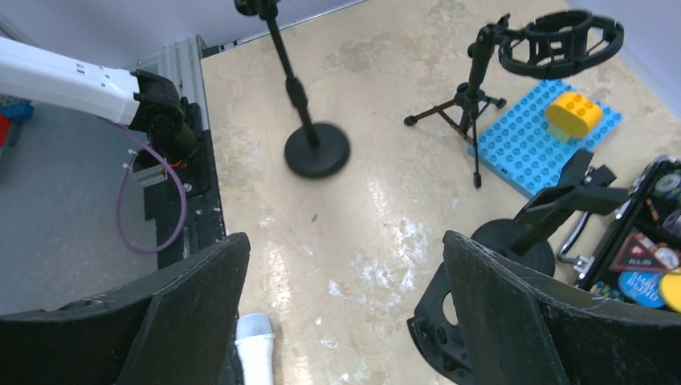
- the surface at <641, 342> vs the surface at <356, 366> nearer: surface at <641, 342>
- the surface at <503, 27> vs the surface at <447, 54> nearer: surface at <503, 27>
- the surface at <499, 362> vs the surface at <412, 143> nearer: surface at <499, 362>
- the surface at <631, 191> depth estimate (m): 0.446
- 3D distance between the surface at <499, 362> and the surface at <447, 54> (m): 0.635
